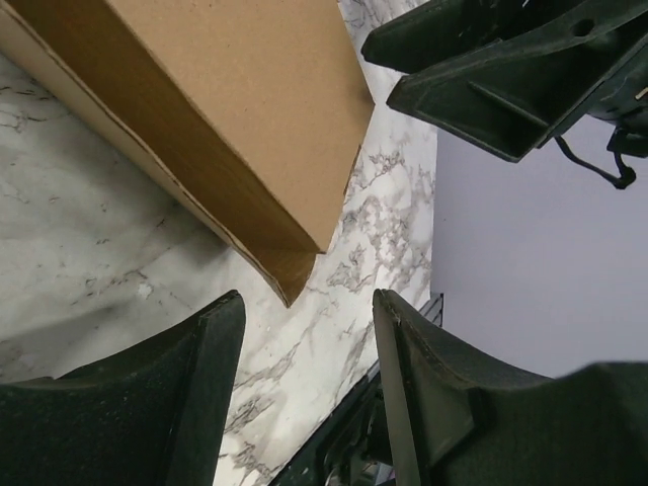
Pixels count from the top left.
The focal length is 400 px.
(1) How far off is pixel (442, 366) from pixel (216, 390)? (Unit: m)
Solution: Straight line: 0.065 metres.
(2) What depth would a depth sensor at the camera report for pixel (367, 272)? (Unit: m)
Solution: Around 0.370 metres.
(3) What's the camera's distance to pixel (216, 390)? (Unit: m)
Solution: 0.109 metres.
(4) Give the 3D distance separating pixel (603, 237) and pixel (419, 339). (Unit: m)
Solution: Roughly 0.561 metres in a straight line.
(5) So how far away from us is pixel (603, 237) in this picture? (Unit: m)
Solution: About 0.529 metres from the camera.
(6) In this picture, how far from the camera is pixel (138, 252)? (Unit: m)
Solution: It's about 0.153 metres away.
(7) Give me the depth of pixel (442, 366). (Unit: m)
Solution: It's about 0.076 metres away.
